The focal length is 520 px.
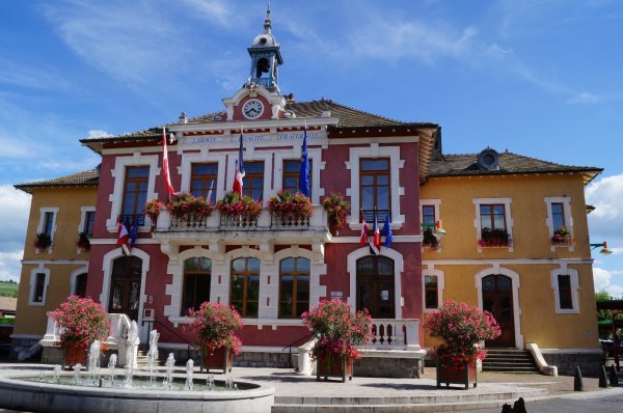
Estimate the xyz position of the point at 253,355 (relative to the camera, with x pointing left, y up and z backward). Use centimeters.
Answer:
(207, -535, -1862)

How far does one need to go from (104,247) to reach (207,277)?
15.2ft

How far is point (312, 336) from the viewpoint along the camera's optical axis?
18.2 meters

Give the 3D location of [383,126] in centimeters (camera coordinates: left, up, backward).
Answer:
(-272, 303, -1955)

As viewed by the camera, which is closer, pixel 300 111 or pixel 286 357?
pixel 286 357

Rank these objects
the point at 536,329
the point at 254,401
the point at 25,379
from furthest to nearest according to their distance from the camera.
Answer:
the point at 536,329, the point at 25,379, the point at 254,401

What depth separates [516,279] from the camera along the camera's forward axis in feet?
74.1

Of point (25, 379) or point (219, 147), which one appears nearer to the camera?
point (25, 379)

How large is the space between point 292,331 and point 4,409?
1009 centimetres

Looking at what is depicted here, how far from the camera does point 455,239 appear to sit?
77.5 feet

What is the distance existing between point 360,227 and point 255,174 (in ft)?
15.4

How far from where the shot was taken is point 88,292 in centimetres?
2081

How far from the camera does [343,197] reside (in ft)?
64.4

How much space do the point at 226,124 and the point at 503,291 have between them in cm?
1389

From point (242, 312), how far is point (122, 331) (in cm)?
422

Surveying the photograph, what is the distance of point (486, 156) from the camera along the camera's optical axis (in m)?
24.1

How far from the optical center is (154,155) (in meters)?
21.6

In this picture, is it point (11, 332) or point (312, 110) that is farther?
point (11, 332)

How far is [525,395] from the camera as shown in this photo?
13.5 m

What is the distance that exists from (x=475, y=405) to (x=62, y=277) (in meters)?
20.9

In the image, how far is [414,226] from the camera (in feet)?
62.6

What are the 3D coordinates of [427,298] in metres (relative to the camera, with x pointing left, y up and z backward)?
(-5.24, -4.16, -23.47)

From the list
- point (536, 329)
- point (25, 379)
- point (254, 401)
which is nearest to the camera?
point (254, 401)
